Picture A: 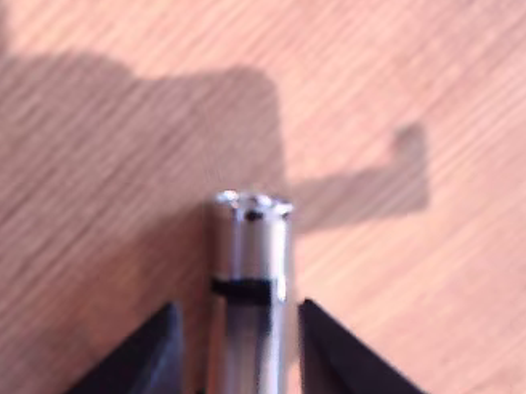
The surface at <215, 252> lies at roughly 14.4 cm from the camera.
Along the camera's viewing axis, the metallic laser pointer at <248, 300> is 13.8 cm out.
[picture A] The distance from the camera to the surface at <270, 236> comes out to 13.9 cm.
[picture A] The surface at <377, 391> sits 9.7 cm from the camera.
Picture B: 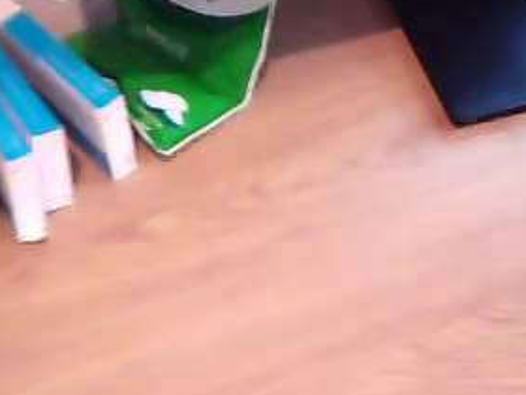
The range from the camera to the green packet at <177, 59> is 49.8 cm.
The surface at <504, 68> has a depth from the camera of 47.7 cm.
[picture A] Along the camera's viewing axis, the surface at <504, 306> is 18.1 cm out.
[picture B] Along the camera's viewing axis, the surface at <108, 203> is 44.9 cm out.
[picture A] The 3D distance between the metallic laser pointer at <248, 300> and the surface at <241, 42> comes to 5.3 cm.
